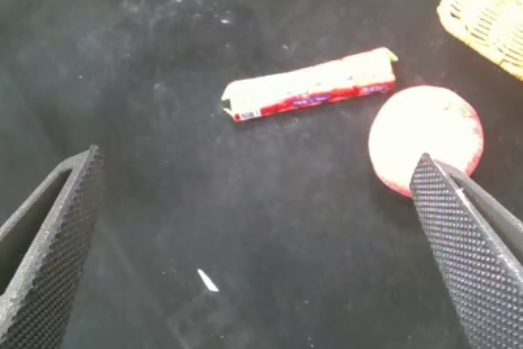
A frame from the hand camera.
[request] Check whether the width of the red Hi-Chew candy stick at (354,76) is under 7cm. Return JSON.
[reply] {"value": true}
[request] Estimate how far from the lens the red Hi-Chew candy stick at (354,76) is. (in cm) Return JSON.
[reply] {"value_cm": 32.3}
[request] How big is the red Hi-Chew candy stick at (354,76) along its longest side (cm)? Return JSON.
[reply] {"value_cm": 12.6}
